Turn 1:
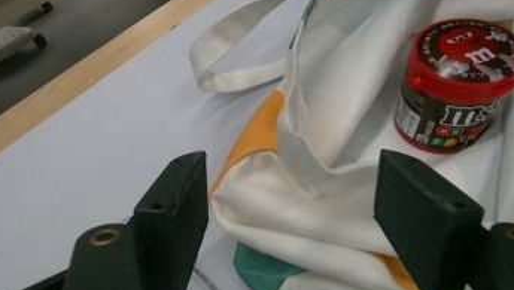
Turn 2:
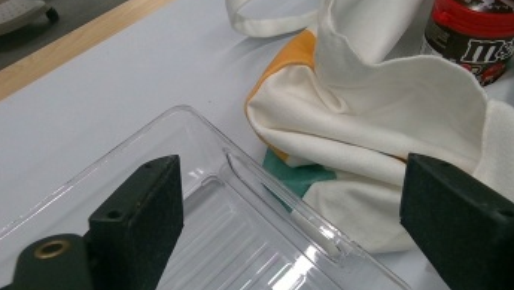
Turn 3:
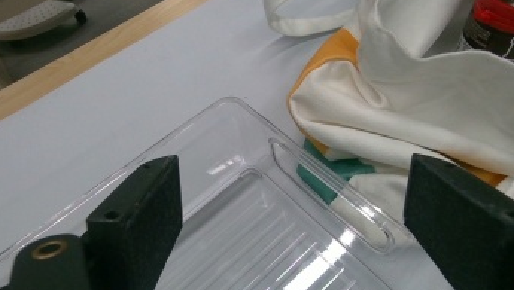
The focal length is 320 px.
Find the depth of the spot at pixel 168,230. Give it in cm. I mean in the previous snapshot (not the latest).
Maybe 9.0 centimeters.
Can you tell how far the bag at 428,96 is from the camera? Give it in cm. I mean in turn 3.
20.0 centimeters from the camera.
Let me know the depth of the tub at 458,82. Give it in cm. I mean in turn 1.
Maybe 18.8 centimeters.
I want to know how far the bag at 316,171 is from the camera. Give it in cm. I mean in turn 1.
Its depth is about 16.9 centimeters.
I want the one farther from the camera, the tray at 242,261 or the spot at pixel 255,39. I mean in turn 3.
The spot at pixel 255,39 is the farther one.
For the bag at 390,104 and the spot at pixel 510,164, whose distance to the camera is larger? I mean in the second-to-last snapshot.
The bag at 390,104 is the more distant one.
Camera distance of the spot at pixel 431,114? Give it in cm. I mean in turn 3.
Somewhere near 20.7 centimeters.
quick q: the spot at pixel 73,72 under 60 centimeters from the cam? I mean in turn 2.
Yep
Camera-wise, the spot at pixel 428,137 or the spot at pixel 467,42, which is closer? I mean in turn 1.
The spot at pixel 467,42 is nearer.
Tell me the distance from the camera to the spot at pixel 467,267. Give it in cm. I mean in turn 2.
The camera is 7.3 centimeters from the spot at pixel 467,267.
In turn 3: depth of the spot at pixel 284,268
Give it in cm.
Somewhere near 20.4 centimeters.
